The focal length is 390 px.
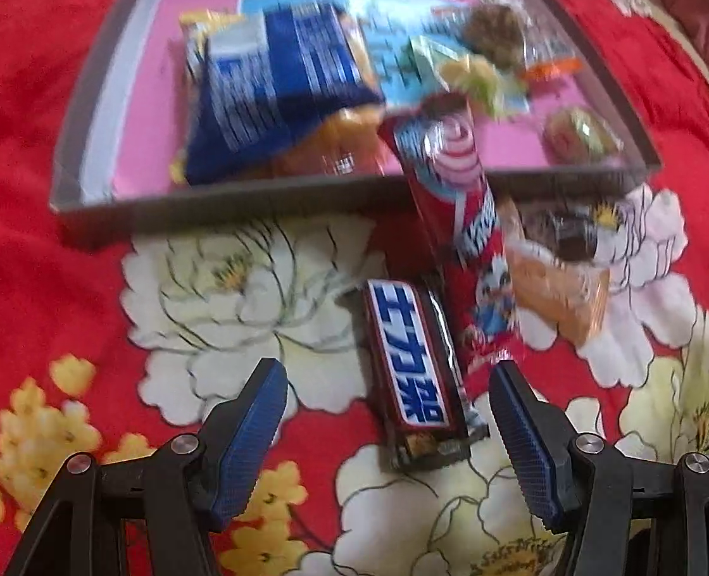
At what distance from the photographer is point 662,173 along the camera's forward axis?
20.2cm

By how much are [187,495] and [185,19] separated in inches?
8.14

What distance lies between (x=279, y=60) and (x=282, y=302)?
0.288ft

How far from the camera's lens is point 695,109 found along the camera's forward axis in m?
0.25

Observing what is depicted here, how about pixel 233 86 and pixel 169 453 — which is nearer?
pixel 169 453

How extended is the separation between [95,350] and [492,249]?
0.487ft

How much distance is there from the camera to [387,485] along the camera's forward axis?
5.11 inches

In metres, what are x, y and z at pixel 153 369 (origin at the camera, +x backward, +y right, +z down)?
(-0.129, -0.075, 0.031)

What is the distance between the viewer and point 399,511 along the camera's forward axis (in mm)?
125

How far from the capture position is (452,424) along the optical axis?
126 mm

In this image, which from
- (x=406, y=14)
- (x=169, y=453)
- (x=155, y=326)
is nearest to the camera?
(x=169, y=453)

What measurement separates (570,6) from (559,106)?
0.15 metres

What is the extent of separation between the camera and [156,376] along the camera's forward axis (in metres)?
0.13

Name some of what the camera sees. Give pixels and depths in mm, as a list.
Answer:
- long red snack stick (451, 224): 121 mm
- dark wrapped sweet (571, 230): 158 mm
- orange wrapped cake (558, 287): 148 mm
- pink floor (138, 131): 155 mm
- brown chocolate bar (413, 376): 131 mm
- blue packet (273, 78): 112 mm

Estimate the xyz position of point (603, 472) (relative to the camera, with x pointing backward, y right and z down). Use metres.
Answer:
(-0.061, 0.049, 0.039)

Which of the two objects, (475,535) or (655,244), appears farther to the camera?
(655,244)

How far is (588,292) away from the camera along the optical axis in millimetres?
148

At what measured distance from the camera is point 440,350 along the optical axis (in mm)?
134
